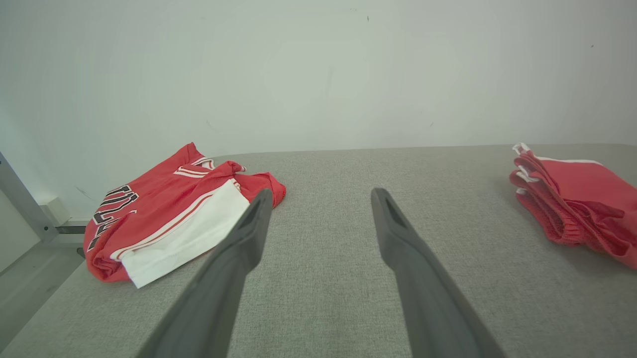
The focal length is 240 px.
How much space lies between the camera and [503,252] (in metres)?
0.24

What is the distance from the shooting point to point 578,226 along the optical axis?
0.23 metres

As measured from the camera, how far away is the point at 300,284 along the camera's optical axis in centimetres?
22.1

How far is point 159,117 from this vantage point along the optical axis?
61.3 cm

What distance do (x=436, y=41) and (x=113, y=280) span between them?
71.5 cm

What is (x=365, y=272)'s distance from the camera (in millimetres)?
228

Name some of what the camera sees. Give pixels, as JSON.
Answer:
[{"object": "metal frame bar", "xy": [20, 203]}]

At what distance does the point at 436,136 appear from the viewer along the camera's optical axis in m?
0.65

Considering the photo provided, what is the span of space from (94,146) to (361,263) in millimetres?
809

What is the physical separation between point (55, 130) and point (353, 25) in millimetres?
835

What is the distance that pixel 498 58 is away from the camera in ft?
1.84

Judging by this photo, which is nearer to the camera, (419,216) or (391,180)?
(419,216)

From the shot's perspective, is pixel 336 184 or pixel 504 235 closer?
pixel 504 235

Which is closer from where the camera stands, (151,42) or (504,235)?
(504,235)

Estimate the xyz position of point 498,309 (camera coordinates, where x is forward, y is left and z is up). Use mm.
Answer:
(195, -151, -102)

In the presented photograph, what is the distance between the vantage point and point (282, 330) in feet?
0.62

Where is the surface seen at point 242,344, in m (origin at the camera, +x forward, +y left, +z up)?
(0.184, 0.061, -0.123)

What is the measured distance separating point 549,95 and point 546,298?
0.67 m
